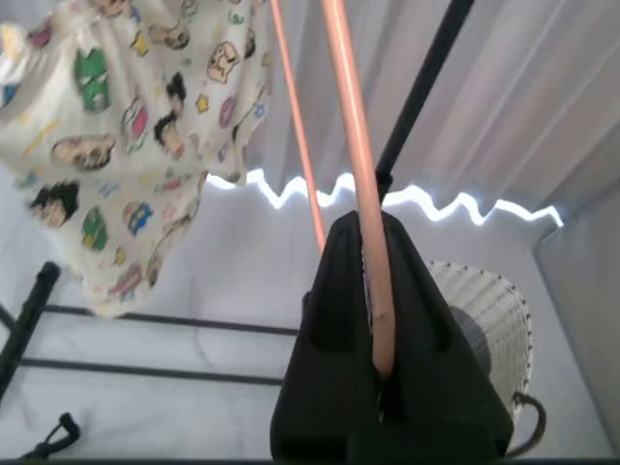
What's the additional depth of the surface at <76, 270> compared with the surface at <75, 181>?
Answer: The surface at <76, 270> sits deeper in the scene than the surface at <75, 181>, by 7.3cm.
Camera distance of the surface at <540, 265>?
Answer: The surface at <540, 265> has a depth from the camera of 153.4cm.
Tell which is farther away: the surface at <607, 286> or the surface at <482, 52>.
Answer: Between the surface at <607, 286> and the surface at <482, 52>, the one lying at greater depth is the surface at <607, 286>.
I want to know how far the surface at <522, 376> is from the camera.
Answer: Along the camera's viewing axis, the surface at <522, 376> is 73.4cm out.
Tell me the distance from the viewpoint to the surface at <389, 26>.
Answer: The range from the camera to the surface at <389, 26> is 100.1cm.
